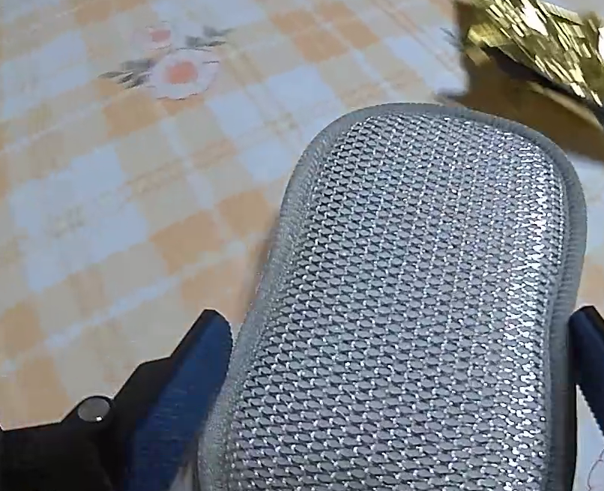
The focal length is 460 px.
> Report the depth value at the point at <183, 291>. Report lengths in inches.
6.5 inches.
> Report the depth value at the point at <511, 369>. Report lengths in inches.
3.9 inches.
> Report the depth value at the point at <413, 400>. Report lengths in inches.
3.9 inches.
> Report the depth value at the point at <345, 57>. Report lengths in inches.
9.0 inches.
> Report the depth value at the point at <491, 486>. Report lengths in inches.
3.4 inches.
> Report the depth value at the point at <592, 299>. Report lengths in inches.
6.5 inches.
